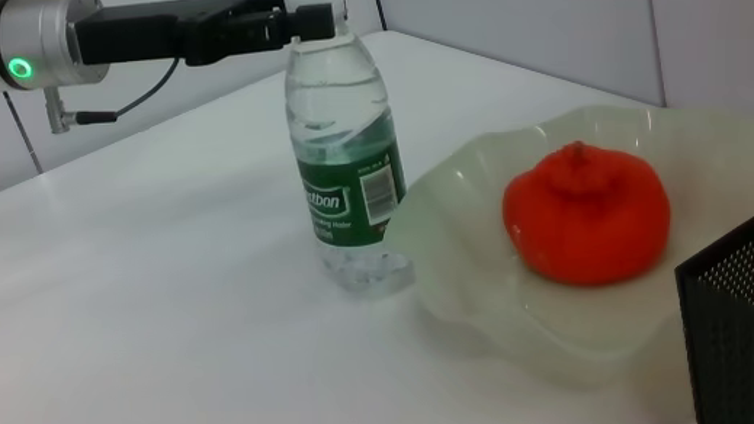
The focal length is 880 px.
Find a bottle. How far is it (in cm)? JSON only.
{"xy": [339, 115], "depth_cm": 49.1}
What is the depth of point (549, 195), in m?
0.471
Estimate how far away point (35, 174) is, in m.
0.882
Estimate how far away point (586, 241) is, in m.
0.461
